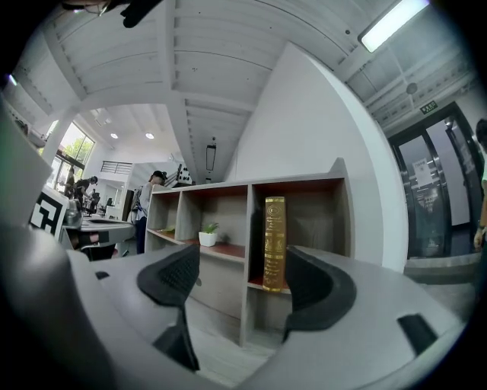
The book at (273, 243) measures 0.046 m across.
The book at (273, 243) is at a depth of 0.239 m.
